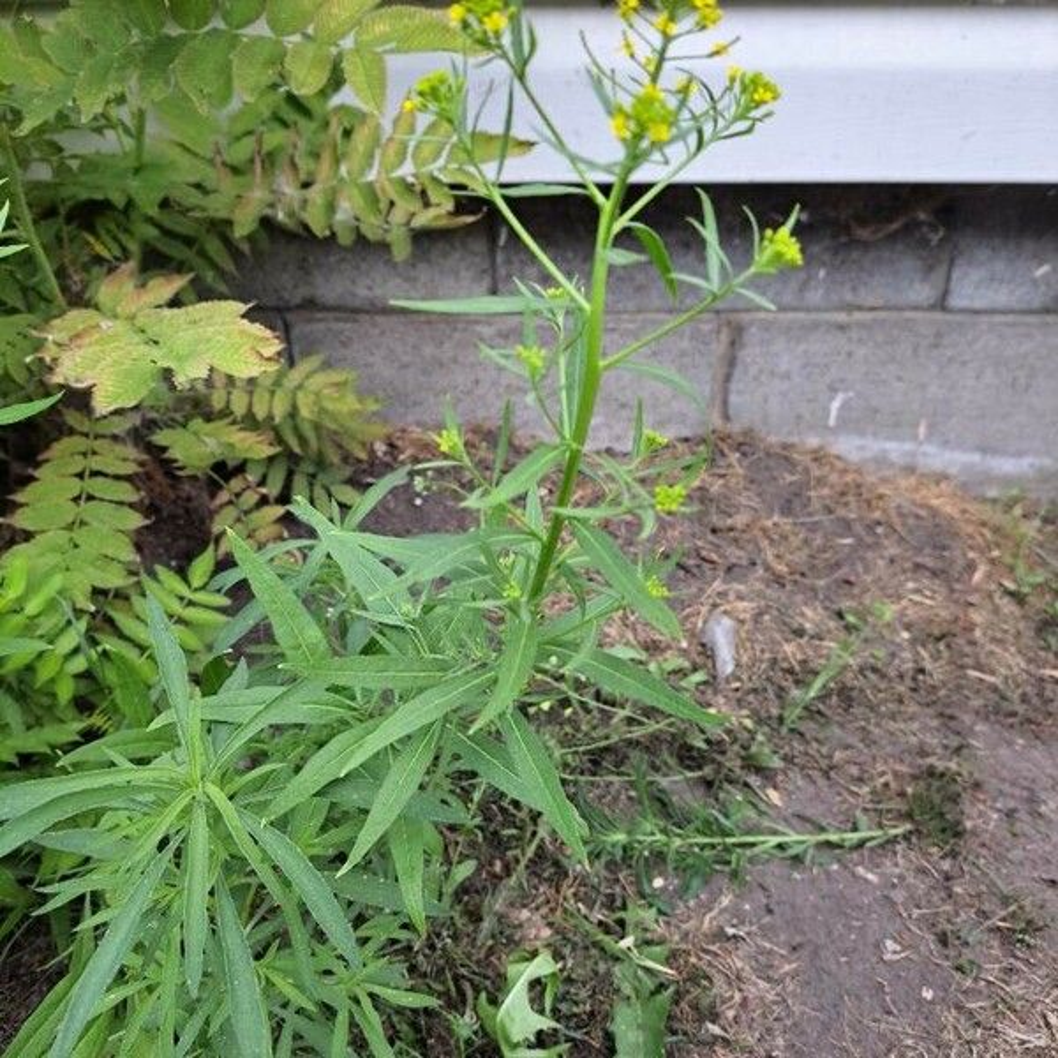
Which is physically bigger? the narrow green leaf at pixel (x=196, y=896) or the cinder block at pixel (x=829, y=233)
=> the cinder block
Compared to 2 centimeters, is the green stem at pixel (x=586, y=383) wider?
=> no
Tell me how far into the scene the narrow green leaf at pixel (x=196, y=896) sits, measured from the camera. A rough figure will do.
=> 79 centimeters
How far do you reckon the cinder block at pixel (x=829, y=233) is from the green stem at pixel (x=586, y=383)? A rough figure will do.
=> 71 centimeters
